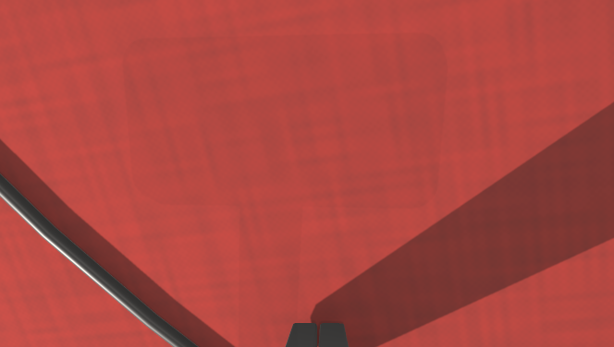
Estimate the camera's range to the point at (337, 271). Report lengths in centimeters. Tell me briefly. Somewhere near 16.6 centimeters.
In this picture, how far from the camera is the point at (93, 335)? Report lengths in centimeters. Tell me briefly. 18.9 centimeters or so.
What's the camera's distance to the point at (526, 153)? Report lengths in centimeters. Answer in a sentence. I'd estimate 14.5 centimeters.
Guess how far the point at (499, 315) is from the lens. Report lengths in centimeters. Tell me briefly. Looks like 16.1 centimeters.
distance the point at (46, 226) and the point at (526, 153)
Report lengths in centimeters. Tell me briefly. approx 13.4 centimeters
